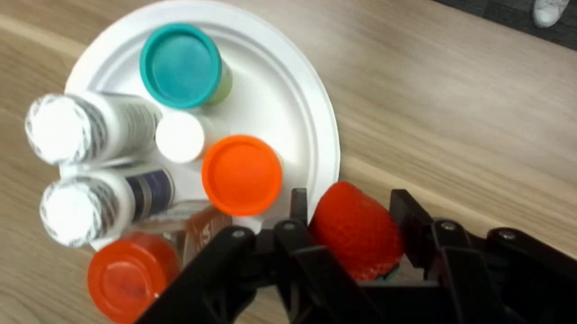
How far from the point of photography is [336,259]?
9.8cm

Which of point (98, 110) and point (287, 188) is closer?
point (98, 110)

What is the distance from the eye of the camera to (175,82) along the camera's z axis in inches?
8.12

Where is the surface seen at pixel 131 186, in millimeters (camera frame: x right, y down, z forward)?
(-104, 14, 217)

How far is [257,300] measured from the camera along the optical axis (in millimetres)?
271

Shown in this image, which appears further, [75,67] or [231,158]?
[75,67]

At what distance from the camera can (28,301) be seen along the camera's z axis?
0.302 m

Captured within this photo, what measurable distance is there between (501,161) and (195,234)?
0.214m

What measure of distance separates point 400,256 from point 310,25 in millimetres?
176

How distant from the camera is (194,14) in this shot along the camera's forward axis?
233 mm

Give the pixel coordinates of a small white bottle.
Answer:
(180, 137)

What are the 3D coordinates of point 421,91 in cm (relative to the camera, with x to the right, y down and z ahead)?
(9.4, -5.2, 23.7)

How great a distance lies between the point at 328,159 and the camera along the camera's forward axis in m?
0.233

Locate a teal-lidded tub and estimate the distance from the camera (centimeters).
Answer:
[180, 65], 20.5 centimeters

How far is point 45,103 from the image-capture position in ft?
0.601

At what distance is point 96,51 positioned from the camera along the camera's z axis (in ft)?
0.799

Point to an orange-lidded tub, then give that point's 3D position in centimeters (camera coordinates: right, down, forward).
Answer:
[242, 175], at (-3.0, 0.7, 20.7)

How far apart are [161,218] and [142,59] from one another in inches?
3.87

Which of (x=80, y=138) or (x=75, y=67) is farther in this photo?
(x=75, y=67)

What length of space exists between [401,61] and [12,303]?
39.7cm
